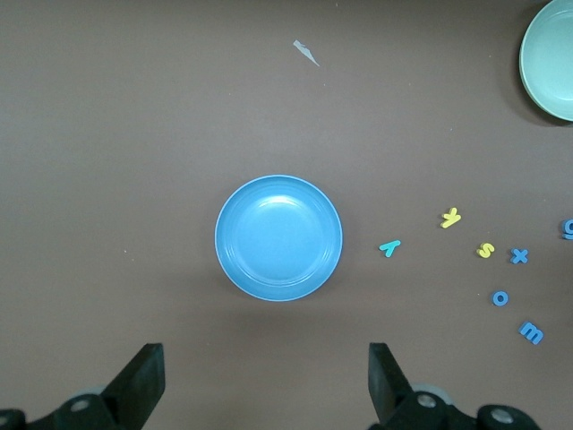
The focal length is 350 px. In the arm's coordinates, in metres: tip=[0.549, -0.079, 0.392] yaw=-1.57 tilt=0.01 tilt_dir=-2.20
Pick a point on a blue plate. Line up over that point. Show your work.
Blue plate: at (279, 228)
Where the gripper would land: (281, 235)
Offset right in the picture ≈ -0.003 m
Offset up in the picture ≈ 0.010 m
Picture right, in the arm's axes = (cos(yaw), sin(yaw)) = (cos(-1.57), sin(-1.57)) = (0.001, -1.000)
Picture up, in the arm's axes = (-sin(yaw), cos(yaw)) = (1.000, 0.001)
Move = offset right · picture right + offset up · picture up = -0.003 · (0.001, -1.000) + 0.010 · (1.000, 0.001) = (0.010, 0.003) m
Target = tip + move = (0.549, -0.079) + (0.010, 0.003) = (0.559, -0.076) m
Distance to move = √(0.010² + 0.003²) = 0.010 m
Already lined up (within 0.02 m)? 0.010 < 0.02, so yes
